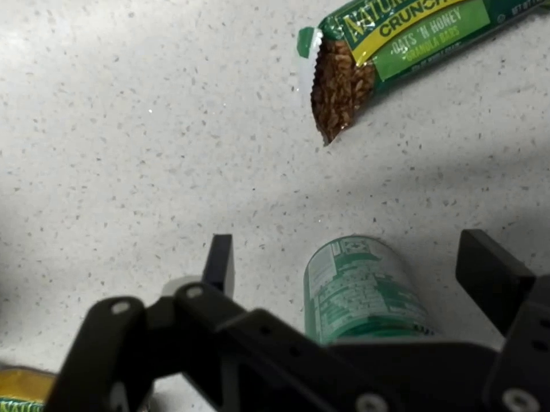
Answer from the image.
the spot at <277, 119> distance from viewpoint (centimetres) = 21.9
nearest to cam (the upright green drink can @ <361, 291>|the spot at <423, 178>) = upright green drink can @ <361, 291>
measured depth of the spot at <196, 30> (centimetres) = 21.0
the spot at <154, 126> observed depth (centimetres) = 22.2
the spot at <436, 306> depth (from camera) (centimetres) = 24.0
straight-line distance the spot at <436, 306> to the upright green drink can @ <361, 291> (centimetres) = 9.1
point-to-point distance the spot at <196, 30>–the spot at <110, 178> (centimetres) = 9.1
viewer distance to the spot at <110, 178> (centimetres) = 22.9
